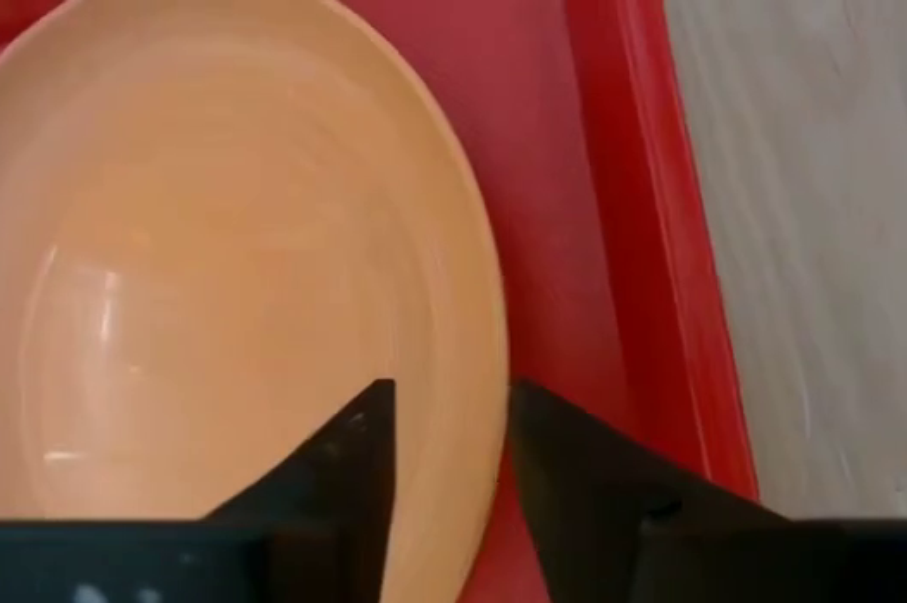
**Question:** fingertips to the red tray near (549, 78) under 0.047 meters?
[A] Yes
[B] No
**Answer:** [B]

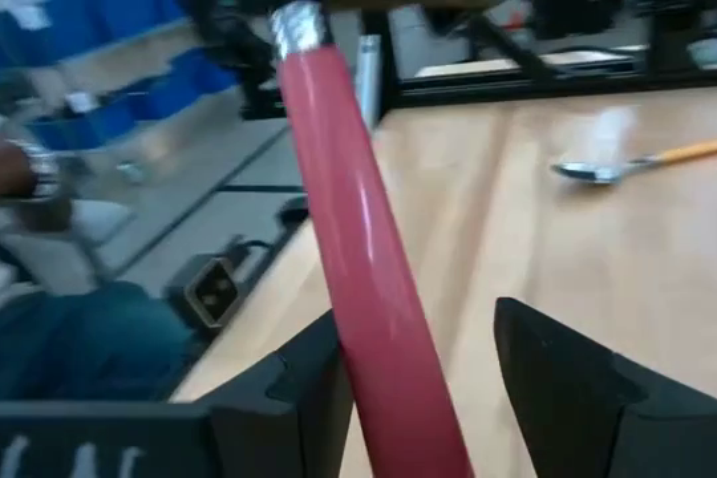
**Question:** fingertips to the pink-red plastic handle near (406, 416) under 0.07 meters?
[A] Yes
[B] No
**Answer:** [A]

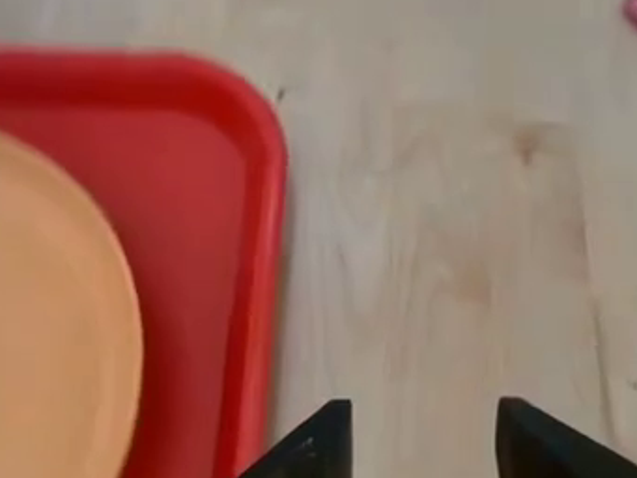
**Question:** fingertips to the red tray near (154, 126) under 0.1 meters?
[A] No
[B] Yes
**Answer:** [A]

